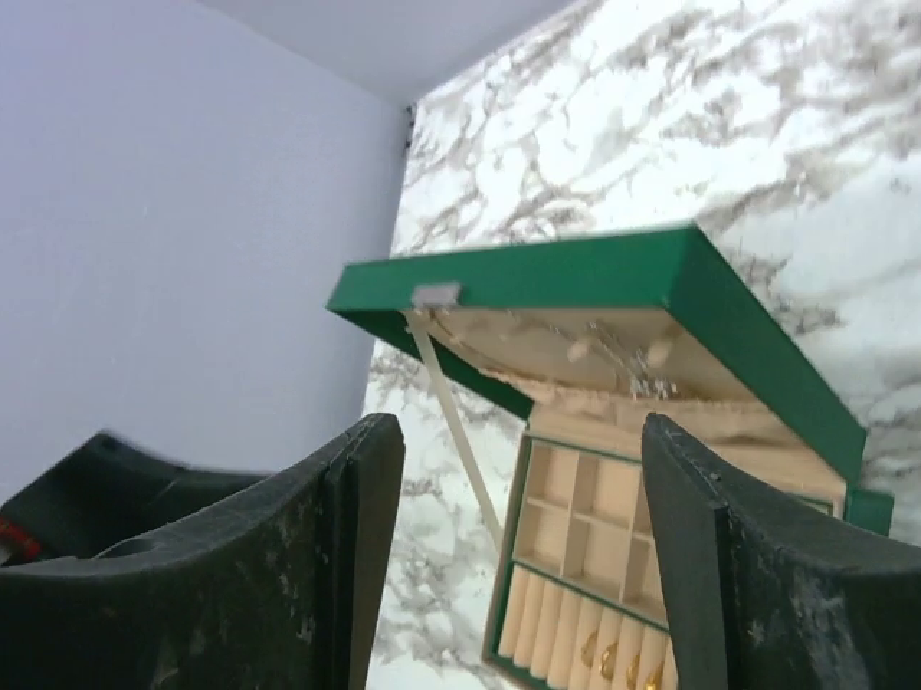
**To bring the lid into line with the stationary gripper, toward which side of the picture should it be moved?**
left

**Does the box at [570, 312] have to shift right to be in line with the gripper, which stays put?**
no

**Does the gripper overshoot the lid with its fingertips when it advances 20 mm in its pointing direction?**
no

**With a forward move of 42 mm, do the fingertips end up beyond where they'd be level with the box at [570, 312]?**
no

